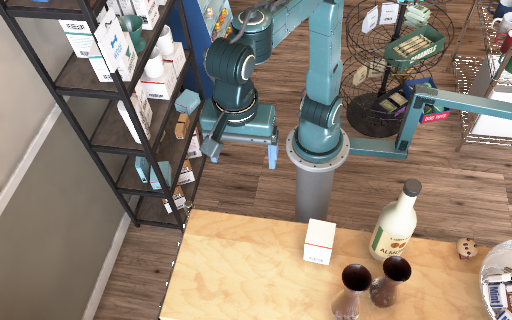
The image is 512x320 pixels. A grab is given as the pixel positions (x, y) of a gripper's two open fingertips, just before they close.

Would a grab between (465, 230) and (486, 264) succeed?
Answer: No

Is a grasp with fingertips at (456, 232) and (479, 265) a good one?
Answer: Yes

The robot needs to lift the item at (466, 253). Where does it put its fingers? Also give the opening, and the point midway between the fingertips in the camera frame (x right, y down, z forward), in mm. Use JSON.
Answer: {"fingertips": [[452, 240], [479, 260]], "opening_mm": 70, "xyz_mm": [490, 211, 990]}

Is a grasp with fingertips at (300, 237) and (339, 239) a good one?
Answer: Yes

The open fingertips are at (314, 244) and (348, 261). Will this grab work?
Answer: No

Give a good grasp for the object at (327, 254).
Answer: [[302, 235], [337, 242]]

